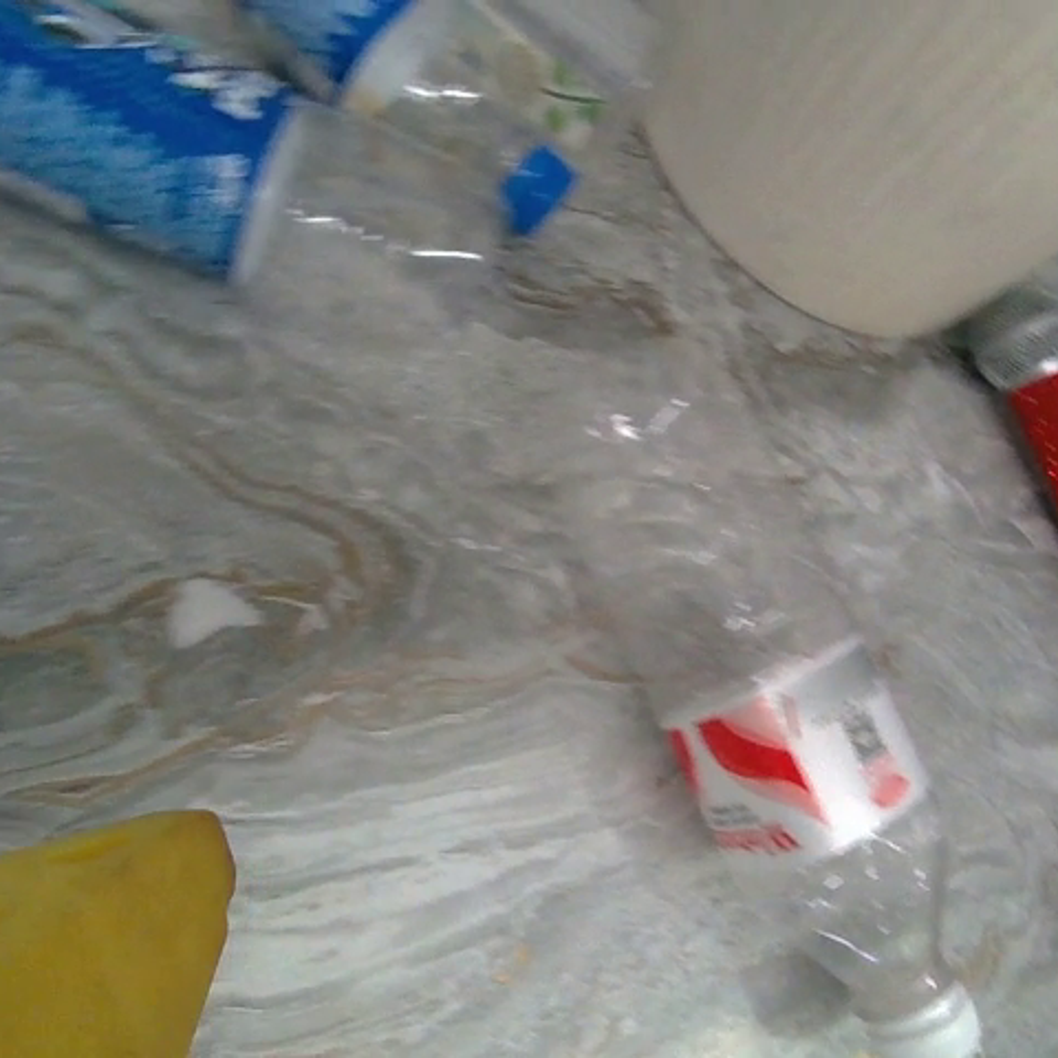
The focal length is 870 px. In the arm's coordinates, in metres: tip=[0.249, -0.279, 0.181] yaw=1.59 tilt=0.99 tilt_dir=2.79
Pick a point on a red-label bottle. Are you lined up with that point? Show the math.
Red-label bottle: pixel (799, 752)
Going straight down, the gripper lands at: (356, 908)
Error right in the picture ≈ 0.099 m
Error up in the picture ≈ 0.039 m
Picture right, in the arm's axes = (cos(yaw), sin(yaw)) = (cos(1.59), sin(1.59)) = (-0.019, 1.000)
Picture up, in the arm's axes = (-sin(yaw), cos(yaw)) = (-1.000, -0.019)
Move = error right × picture right + error up × picture up = 0.099 × (-0.019, 1.000) + 0.039 × (-1.000, -0.019) = (-0.041, 0.098) m
Target = tip + move = (0.249, -0.279) + (-0.041, 0.098) = (0.208, -0.181) m
Length of the move = √((-0.041)² + 0.098²) = 0.106 m
Lined up (within 0.02 m)? 0.106 ≥ 0.02, so no
